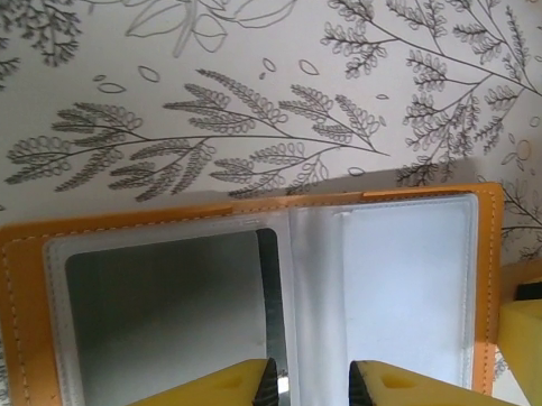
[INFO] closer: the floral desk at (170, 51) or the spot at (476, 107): The floral desk at (170, 51)
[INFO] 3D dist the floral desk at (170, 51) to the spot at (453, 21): 10.5cm
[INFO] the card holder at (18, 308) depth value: 10.8cm
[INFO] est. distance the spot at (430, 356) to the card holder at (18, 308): 13.0cm
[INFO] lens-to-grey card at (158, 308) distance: 11.8cm
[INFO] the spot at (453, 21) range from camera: 15.8cm
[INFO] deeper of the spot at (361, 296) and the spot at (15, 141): The spot at (361, 296)
